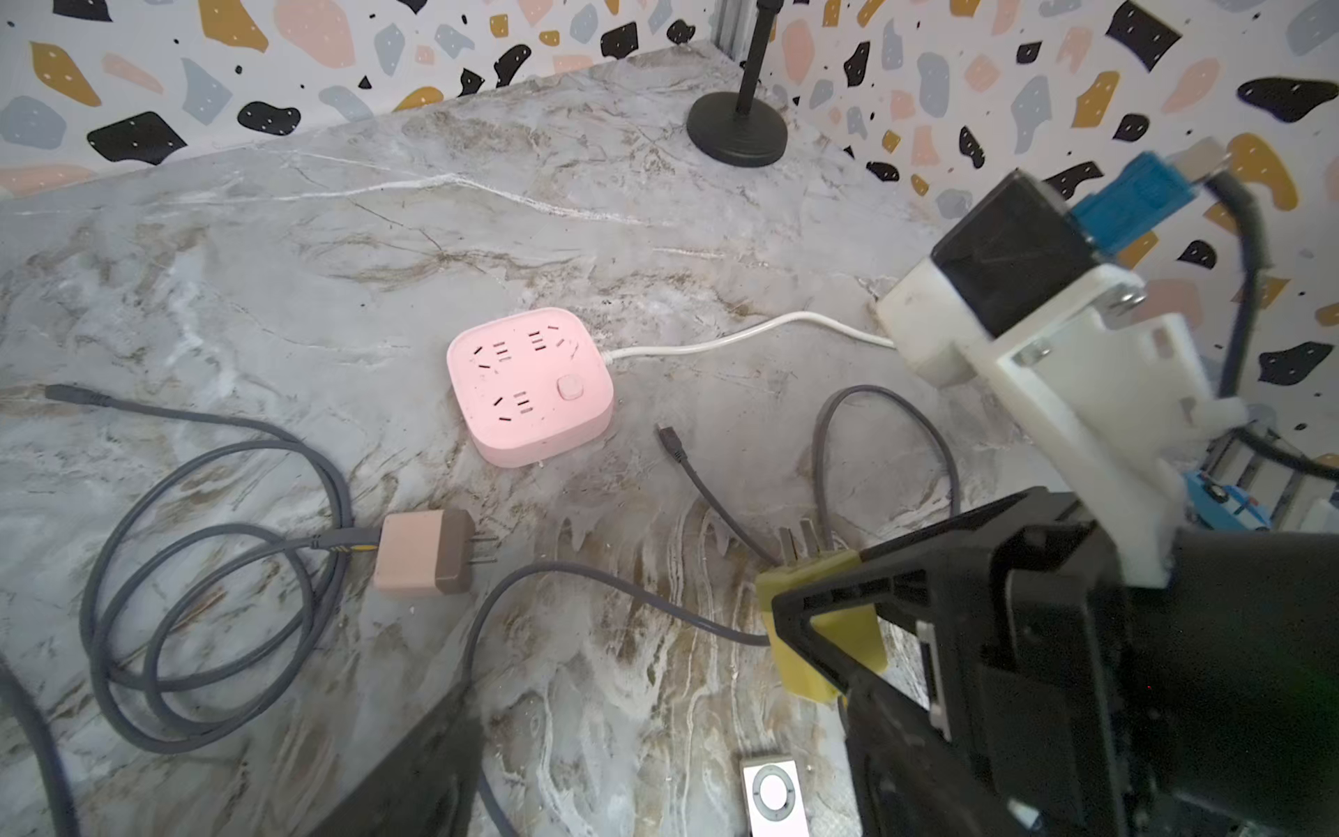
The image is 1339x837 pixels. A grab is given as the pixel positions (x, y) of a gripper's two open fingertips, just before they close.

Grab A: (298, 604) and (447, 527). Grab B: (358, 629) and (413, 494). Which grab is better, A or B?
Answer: B

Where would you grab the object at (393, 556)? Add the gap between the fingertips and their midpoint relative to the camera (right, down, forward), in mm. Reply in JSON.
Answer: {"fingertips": [[339, 500], [388, 643]], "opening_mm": 88, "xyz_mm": [-170, 70, 267]}

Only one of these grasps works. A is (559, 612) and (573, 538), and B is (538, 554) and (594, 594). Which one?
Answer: A

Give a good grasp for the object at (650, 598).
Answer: [[600, 607], [608, 559]]

